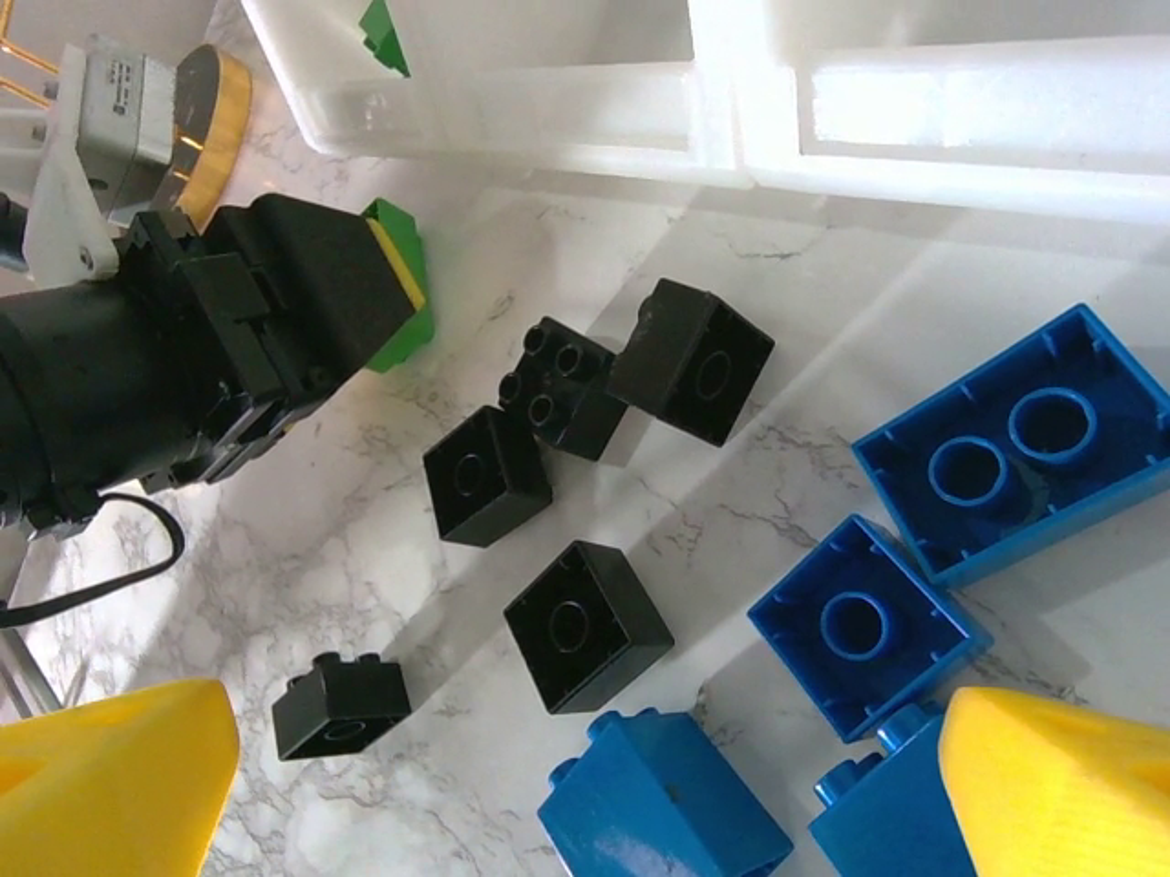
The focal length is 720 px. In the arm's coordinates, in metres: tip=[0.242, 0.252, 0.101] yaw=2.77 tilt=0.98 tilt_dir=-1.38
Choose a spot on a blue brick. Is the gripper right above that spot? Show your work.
Blue brick: pixel (854, 622)
Where the gripper would land: (840, 714)
Error right in the picture: about 0.011 m
Error up in the picture: about 0.018 m
Picture right, in the arm's axes = (cos(yaw), sin(yaw)) = (cos(2.77), sin(2.77)) = (-0.932, 0.363)
Picture up, in the arm's axes = (-sin(yaw), cos(yaw)) = (-0.363, -0.932)
Move = error right * picture right + error up * picture up = 0.011 * (-0.932, 0.363) + 0.018 * (-0.363, -0.932) = (-0.017, -0.013) m
Goal = tip + move = (0.242, 0.252) + (-0.017, -0.013) = (0.225, 0.239) m
Length of the move = sqrt((-0.017)^2 + (-0.013)^2) = 0.021 m
Lined up (within 0.02 m)? 0.021 >= 0.02, so no
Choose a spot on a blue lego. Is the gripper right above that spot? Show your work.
Blue lego: pixel (651, 804)
Where the gripper would land: (840, 714)
Error right in the picture: about -0.030 m
Error up in the picture: about -0.017 m
Picture right, in the arm's axes = (cos(yaw), sin(yaw)) = (cos(2.77), sin(2.77)) = (-0.932, 0.363)
Picture up, in the arm's axes = (-sin(yaw), cos(yaw)) = (-0.363, -0.932)
Move = error right * picture right + error up * picture up = -0.030 * (-0.932, 0.363) + (-0.017) * (-0.363, -0.932) = (0.034, 0.005) m
Goal = tip + move = (0.242, 0.252) + (0.034, 0.005) = (0.276, 0.257) m
Length of the move = sqrt(0.034^2 + 0.005^2) = 0.034 m
Lined up (within 0.02 m)? 0.034 >= 0.02, so no
